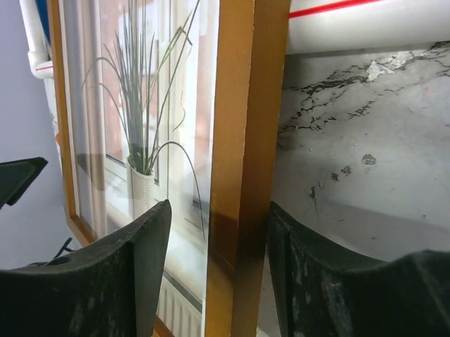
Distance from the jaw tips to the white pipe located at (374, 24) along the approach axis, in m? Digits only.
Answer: 0.013
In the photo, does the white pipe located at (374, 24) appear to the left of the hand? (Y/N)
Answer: N
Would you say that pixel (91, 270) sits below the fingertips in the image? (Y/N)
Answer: Y
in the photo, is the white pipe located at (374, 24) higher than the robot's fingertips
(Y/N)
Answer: Y
